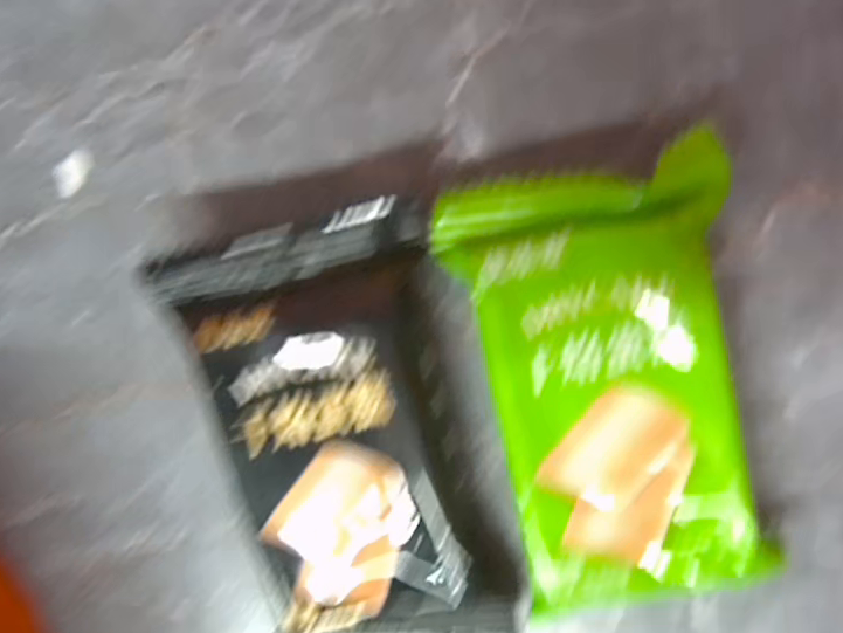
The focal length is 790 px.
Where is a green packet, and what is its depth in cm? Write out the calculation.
Position in the image: (578, 254)
Endpoints: (573, 176), (682, 592)
Apparent size = sqrt((682 - 573)^2 + (592 - 176)^2) = 430 px
Actual size: about 7.6 cm
Distance = focal length * actual size / apparent size = 790 * 7.6 / 430 = 14.0 cm
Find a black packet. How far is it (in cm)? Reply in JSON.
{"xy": [298, 303], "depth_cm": 14.6}
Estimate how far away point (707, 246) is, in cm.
14.9
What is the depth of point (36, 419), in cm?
17.6
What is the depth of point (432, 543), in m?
0.156
